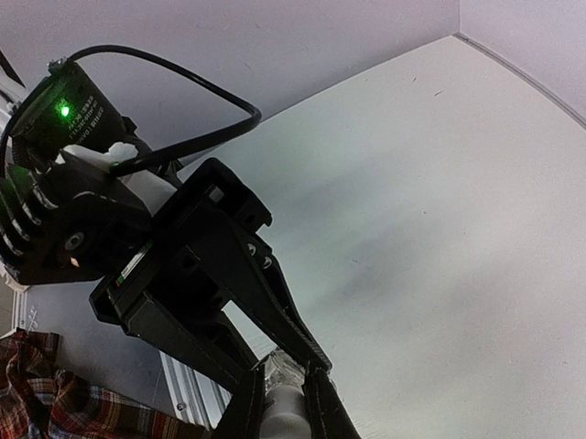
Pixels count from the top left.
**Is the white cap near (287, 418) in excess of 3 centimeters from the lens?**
Yes

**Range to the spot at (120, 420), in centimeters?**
Approx. 35.7 centimeters

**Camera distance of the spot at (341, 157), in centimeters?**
Approx. 50.0 centimeters

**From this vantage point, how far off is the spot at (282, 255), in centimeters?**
Approx. 44.5 centimeters

